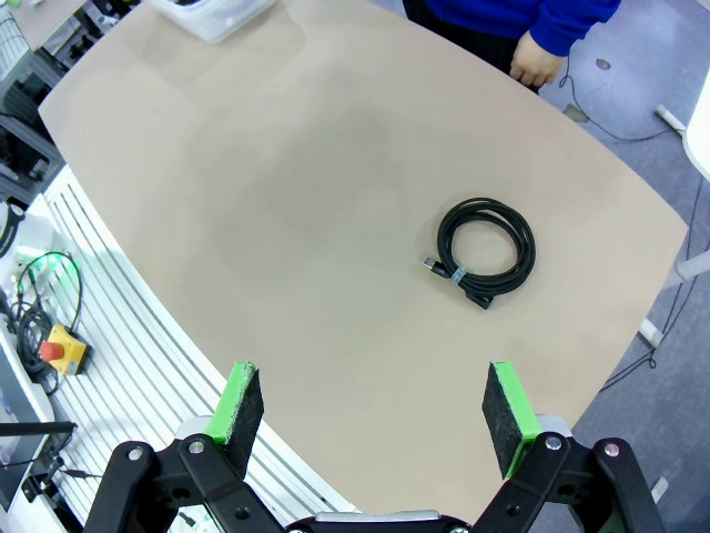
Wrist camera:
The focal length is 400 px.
range the spot at pixel (x=182, y=293) to the spot at pixel (x=535, y=383) (millimetres) = 476
the spot at pixel (x=281, y=42) observed depth (millimetres) = 618
line length the spot at pixel (x=386, y=456) to the spot at pixel (x=346, y=68) (millimetres) = 560
the spot at pixel (x=152, y=329) farther than the spot at pixel (x=386, y=456) by (millimetres) = 233
farther item, the spot at pixel (x=535, y=383) vs the spot at pixel (x=687, y=213) = spot at pixel (x=687, y=213)
the spot at pixel (x=182, y=293) depth (millimetres) = 527
the spot at pixel (x=346, y=68) observed depth (millimetres) = 584
